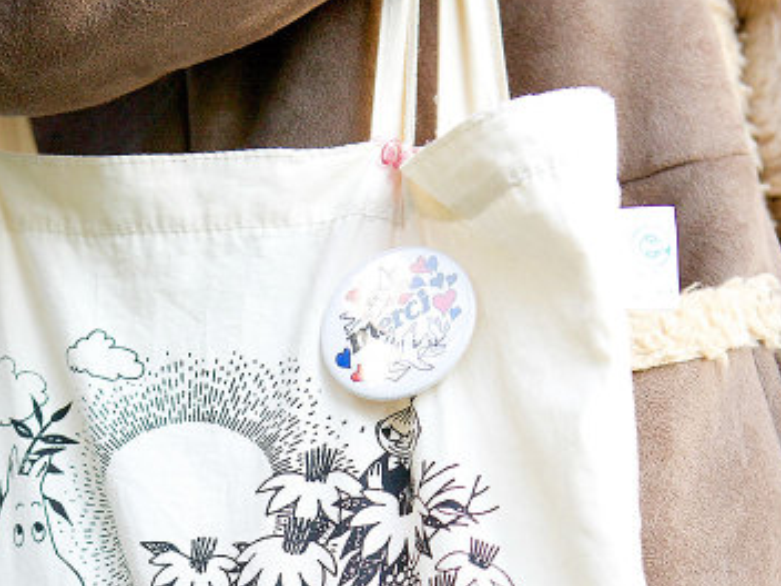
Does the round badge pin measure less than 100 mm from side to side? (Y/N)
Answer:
Y
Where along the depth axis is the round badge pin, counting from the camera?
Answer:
Somewhere near 864 mm.
